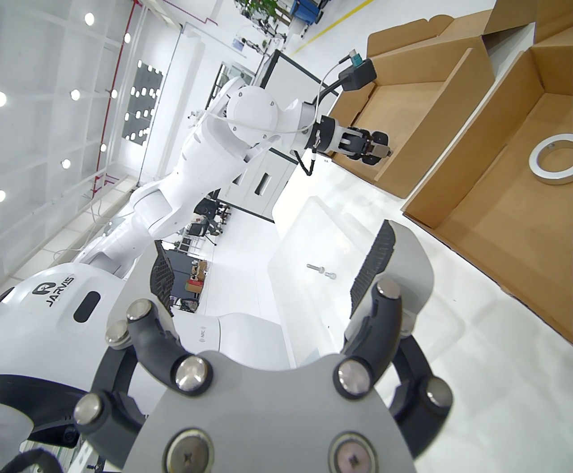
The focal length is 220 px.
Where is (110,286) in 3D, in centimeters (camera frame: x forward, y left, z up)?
(43.9, 33.7, -11.7)

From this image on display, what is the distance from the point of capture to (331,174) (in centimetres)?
57.8

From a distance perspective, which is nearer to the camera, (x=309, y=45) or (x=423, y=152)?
(x=423, y=152)

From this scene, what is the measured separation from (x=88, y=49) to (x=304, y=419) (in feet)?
20.237

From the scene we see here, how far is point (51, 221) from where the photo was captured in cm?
458.0

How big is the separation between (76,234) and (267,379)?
6.795m

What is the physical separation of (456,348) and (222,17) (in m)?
6.620

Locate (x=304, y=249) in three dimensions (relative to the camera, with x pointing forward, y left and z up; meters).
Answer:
(0.481, -0.066, -0.044)

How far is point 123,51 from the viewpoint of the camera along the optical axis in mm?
4557

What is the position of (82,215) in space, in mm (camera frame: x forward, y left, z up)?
(5233, 4751, 355)

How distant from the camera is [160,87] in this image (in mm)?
5054

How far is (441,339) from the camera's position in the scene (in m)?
0.234

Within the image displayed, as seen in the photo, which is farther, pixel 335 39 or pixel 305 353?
pixel 335 39

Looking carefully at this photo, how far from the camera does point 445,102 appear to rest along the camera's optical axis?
27.2cm

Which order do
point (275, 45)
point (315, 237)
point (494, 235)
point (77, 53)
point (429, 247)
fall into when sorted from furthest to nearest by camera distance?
point (275, 45) → point (77, 53) → point (315, 237) → point (429, 247) → point (494, 235)

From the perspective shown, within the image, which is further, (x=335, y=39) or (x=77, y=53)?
(x=77, y=53)

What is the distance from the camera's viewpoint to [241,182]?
46.63 inches

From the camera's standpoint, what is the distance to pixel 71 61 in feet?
11.717

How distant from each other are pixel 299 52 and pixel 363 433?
547.5 centimetres

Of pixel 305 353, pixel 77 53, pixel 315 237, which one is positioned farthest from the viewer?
pixel 77 53

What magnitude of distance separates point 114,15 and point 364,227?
21.298ft

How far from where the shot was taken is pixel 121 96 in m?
4.938

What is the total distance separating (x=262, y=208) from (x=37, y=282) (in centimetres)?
100.4
